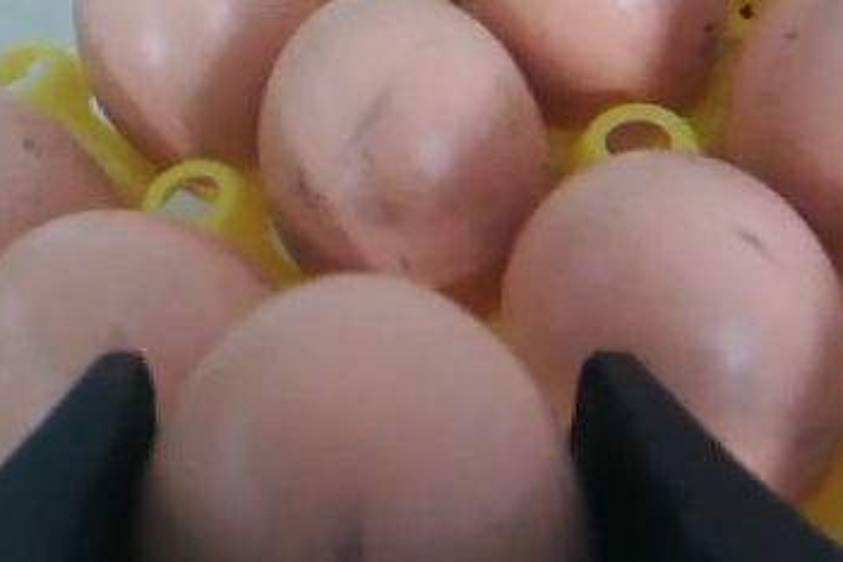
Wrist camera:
What's the distance from my viewpoint to the held egg in cm? Number only. 8.3
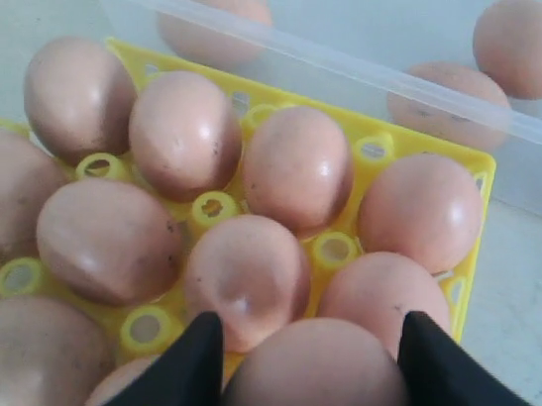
What's the distance from my viewpoint to the brown egg @ (312,396) in cm? Number only. 8.9
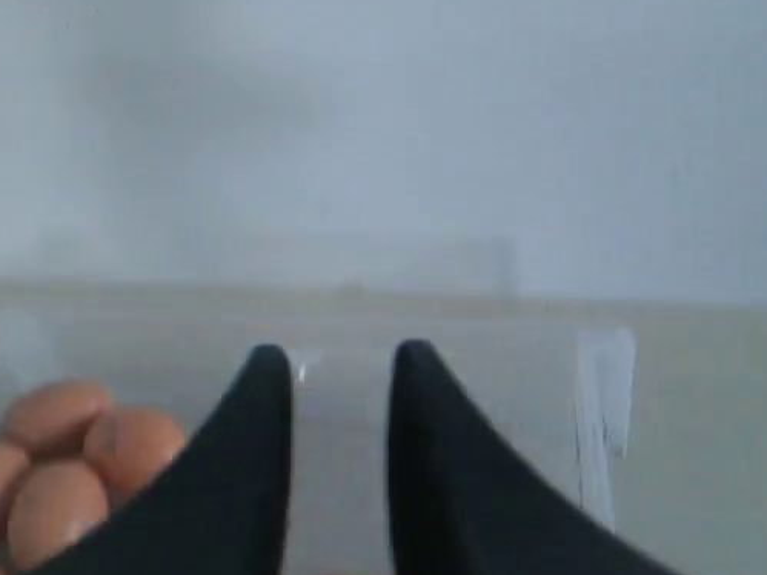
What's the distance from my viewpoint to the eggs @ (53,472) in cm? Number only. 35.0
